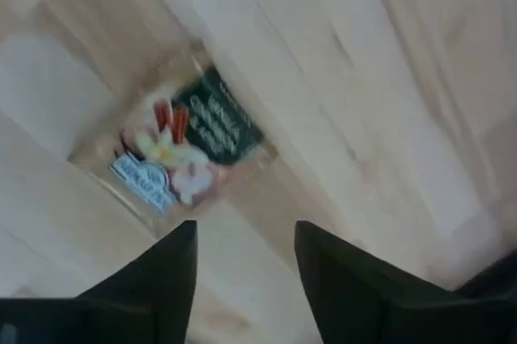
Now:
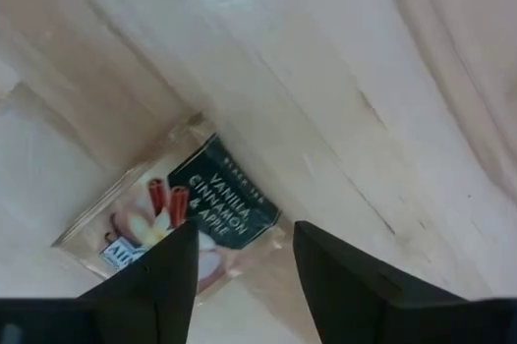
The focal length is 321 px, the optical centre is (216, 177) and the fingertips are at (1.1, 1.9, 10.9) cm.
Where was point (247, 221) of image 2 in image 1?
[237, 139]
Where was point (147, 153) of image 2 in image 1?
[152, 76]
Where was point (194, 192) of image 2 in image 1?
[192, 111]
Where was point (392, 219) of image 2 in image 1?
[355, 146]
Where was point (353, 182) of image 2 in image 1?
[325, 113]
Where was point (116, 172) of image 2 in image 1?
[124, 92]
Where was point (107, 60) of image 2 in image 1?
out of view
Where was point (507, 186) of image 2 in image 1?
[444, 119]
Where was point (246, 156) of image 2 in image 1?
[237, 83]
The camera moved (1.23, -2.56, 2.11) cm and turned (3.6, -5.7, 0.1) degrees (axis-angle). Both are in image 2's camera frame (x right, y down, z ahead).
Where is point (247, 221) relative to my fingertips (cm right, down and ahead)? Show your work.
Match in image 1: (237, 139)
Lens distortion: small
Corrected for the turn = (237, 139) rotated by (-3.6, 5.7, -0.1) degrees = (269, 159)
Parallax in y = 159 - 221 = -62 px
Pixels from centre = 159 - 177 = -18 px
Depth = (focal length * move down - pixels from centre * move ahead) / parallax = (321 * (-2.56) - (-18) * 2.11) / (-62) = (-821.76 - (-37.98)) / (-62) = -783.78 / (-62) = 12.6 cm
Right of the camera = (x - centre x) * depth / focal length = (247 - 216) * 12.6 / 321 = 1.2 cm
Down from the camera = (y - centre y) * depth / focal length = (221 - 177) * 12.6 / 321 = 1.7 cm
From the fingertips = (right, down, depth) - fingertips = (1.2, 1.7, 12.6) - (1.1, 1.9, 10.9) = (0.1, -0.2, 1.7) cm
Is that point where the fingertips would close? no
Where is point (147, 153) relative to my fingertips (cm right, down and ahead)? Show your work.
Match in image 1: (152, 76)
Lens distortion: small
Corrected for the turn = (152, 76) rotated by (-3.6, 5.7, -0.1) degrees = (185, 99)
Parallax in y = 99 - 153 = -54 px
Pixels from centre = 99 - 177 = -78 px
Depth = (focal length * move down - pixels from centre * move ahead) / parallax = (321 * (-2.56) - (-78) * 2.11) / (-54) = (-821.76 - (-164.58)) / (-54) = -657.18 / (-54) = 12.2 cm
Right of the camera = (x - centre x) * depth / focal length = (147 - 216) * 12.2 / 321 = -2.6 cm
Down from the camera = (y - centre y) * depth / focal length = (153 - 177) * 12.2 / 321 = -0.9 cm
From the fingertips = (right, down, depth) - fingertips = (-2.6, -0.9, 12.2) - (1.1, 1.9, 10.9) = (-3.7, -2.8, 1.3) cm
Is that point where the fingertips would close? no
